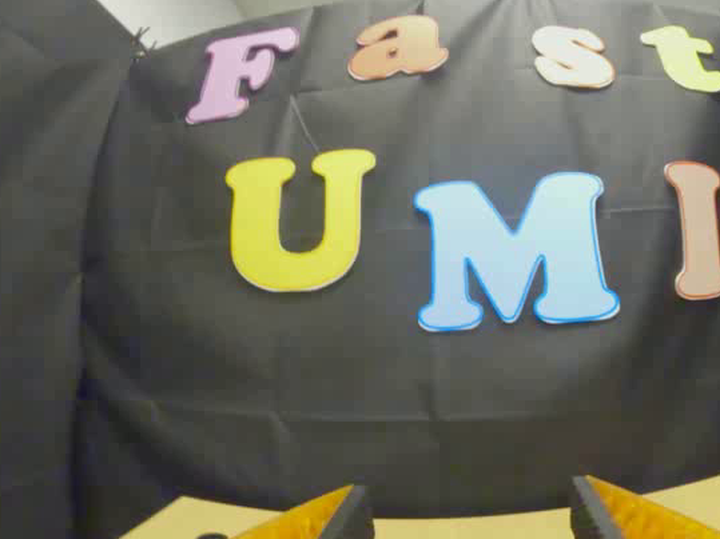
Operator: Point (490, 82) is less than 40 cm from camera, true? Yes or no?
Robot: no
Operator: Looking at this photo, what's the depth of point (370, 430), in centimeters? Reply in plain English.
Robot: The range from the camera to point (370, 430) is 75.0 cm.
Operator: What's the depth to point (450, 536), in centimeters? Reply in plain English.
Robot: Measured from the camera, point (450, 536) is 54.9 cm away.
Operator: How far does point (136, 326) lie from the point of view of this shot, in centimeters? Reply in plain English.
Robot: In camera coordinates, point (136, 326) has a depth of 90.5 cm.
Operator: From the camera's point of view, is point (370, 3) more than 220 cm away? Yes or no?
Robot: no
